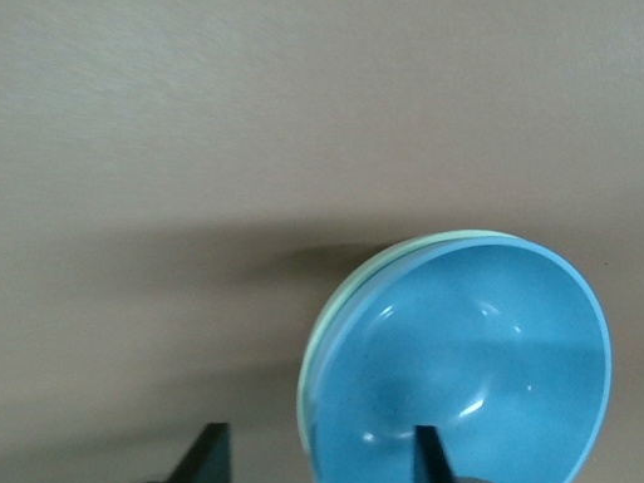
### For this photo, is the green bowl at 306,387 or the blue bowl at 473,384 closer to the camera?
The green bowl

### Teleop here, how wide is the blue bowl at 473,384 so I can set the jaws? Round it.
14 cm

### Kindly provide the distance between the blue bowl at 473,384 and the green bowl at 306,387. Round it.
10 cm

